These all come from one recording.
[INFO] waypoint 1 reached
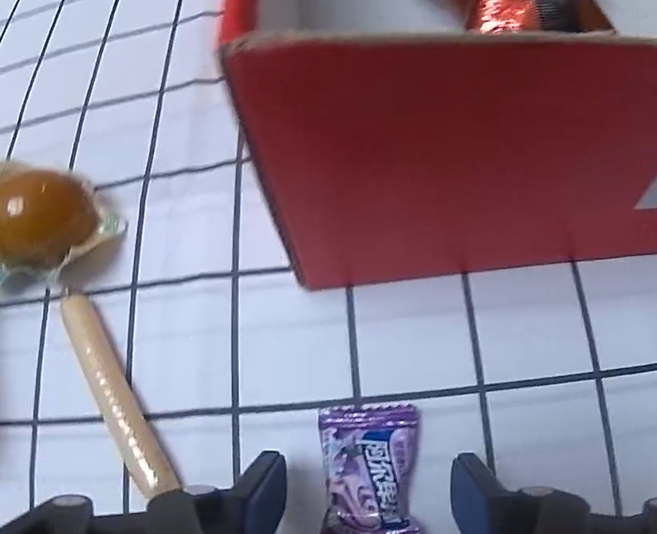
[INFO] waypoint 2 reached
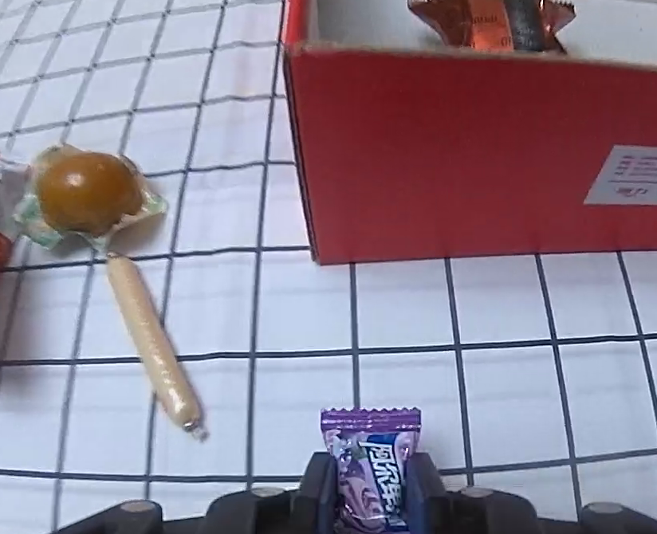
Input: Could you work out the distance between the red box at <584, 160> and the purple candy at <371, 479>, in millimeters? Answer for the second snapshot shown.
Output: 123
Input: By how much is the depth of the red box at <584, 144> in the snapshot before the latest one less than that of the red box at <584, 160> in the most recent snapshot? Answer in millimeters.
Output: 56
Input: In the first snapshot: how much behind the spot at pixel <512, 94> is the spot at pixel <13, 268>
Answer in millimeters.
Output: 93
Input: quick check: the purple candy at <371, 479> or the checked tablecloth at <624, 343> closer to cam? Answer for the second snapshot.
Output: purple candy
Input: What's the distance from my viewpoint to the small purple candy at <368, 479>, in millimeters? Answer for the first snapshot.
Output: 165
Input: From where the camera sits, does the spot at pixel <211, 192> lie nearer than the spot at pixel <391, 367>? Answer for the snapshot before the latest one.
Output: No.
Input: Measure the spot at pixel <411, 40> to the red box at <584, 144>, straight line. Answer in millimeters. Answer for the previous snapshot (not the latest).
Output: 53
